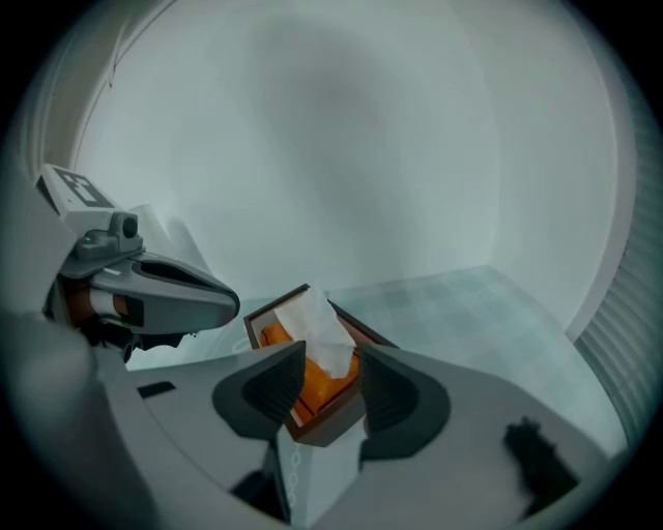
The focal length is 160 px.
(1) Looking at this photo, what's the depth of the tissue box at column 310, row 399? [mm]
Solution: 119mm.
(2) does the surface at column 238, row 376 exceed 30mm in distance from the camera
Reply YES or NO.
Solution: YES.
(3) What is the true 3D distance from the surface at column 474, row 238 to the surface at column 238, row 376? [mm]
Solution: 481mm.
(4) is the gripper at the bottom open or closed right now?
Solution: the gripper is open.
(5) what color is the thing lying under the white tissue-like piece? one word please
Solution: orange
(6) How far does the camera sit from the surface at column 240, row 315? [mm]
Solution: 389mm.
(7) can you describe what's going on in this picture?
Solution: a gripper is reaching toward a dark brown open box with something orange and a white tissue-like piece inside. the box sits on a pale checkered surface with plain white walls behind it. another robot gripper with a black and white marker on it is visible on the left.
